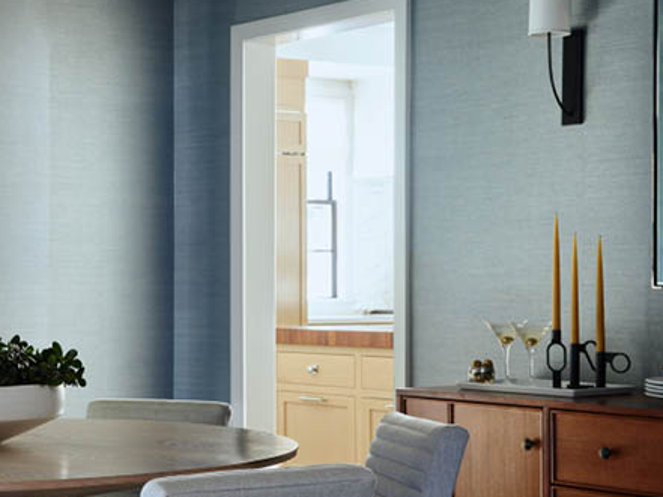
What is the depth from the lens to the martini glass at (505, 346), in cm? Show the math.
Edge pixels: (491, 321), (509, 381)
Physical size across the view ~ 17.7 cm
Apparent size = sqrt((509 - 491)**2 + (381 - 321)**2) = 63 px
Focal length ~ 1470 px
Distance = focal length * physical size / apparent size = 1470 * 17.7 / 63 = 413.0 cm
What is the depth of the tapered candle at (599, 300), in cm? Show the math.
Edge pixels: (600, 236), (600, 351)
Physical size across the view ~ 30.7 cm
Apparent size = 351 - 236 = 115 px
Distance = focal length * physical size / apparent size = 1470 * 30.7 / 115 = 392.4 cm
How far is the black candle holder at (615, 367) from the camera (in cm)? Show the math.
Edge pixels: (605, 349), (605, 387)
Physical size across the view ~ 10.3 cm
Apparent size = 387 - 349 = 38 px
Distance = focal length * physical size / apparent size = 1470 * 10.3 / 38 = 398.4 cm
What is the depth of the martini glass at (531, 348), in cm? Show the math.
Edge pixels: (523, 321), (536, 378)
Physical size across the view ~ 16.4 cm
Apparent size = sqrt((536 - 523)**2 + (378 - 321)**2) = 58 px
Distance = focal length * physical size / apparent size = 1470 * 16.4 / 58 = 415.7 cm
